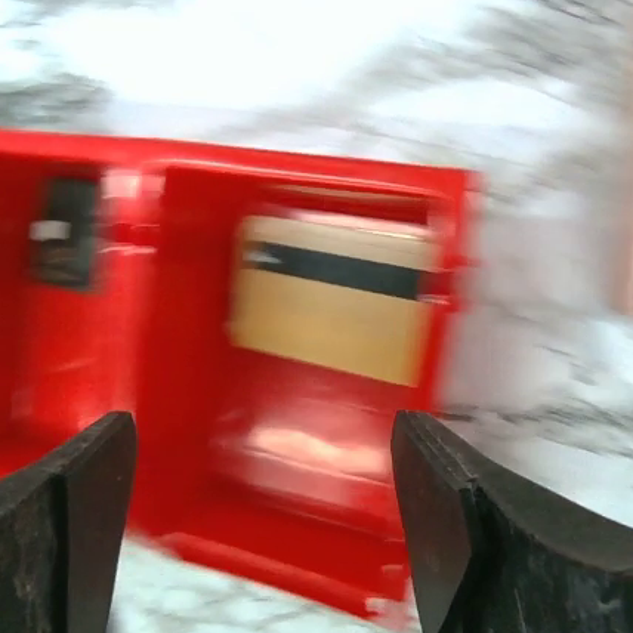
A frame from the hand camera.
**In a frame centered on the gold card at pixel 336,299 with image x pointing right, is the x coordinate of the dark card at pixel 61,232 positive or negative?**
negative

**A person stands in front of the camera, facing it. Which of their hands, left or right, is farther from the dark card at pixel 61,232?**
left

